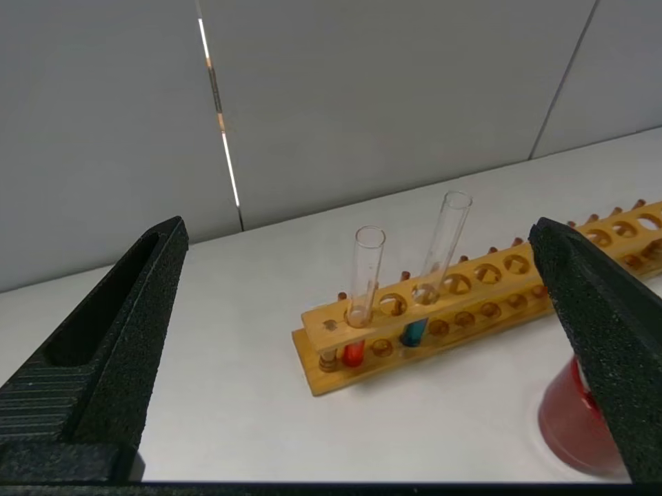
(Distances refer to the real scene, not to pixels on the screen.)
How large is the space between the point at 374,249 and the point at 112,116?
27.7 centimetres

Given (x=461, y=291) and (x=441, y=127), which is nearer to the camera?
(x=461, y=291)

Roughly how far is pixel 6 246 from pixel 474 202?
53.0 cm

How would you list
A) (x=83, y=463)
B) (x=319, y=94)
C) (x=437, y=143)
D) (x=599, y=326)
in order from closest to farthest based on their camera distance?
1. (x=83, y=463)
2. (x=599, y=326)
3. (x=319, y=94)
4. (x=437, y=143)

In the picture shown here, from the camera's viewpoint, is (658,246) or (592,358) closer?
(592,358)

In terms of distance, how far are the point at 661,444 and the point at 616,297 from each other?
0.028 metres

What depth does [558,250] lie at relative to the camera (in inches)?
4.48

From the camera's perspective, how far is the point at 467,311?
0.445 m

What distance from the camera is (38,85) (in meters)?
0.348

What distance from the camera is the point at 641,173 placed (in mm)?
613

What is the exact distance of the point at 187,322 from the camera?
0.453m

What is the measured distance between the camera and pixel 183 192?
48.0 cm

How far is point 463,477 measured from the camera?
359 millimetres

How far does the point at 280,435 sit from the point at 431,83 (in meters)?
0.391

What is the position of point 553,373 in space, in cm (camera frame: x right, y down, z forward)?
(20.8, 11.7, 41.8)

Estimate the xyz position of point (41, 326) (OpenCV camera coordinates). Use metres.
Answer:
(-0.298, 0.081, 0.451)

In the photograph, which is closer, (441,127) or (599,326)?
(599,326)

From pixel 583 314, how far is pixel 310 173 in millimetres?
442

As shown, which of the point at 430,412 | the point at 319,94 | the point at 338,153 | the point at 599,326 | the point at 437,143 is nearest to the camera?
the point at 599,326

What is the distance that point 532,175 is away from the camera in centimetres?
60.7

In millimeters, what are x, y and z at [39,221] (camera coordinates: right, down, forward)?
(-291, -26, 435)

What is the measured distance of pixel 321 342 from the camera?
33.9cm

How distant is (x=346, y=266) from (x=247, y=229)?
139 mm
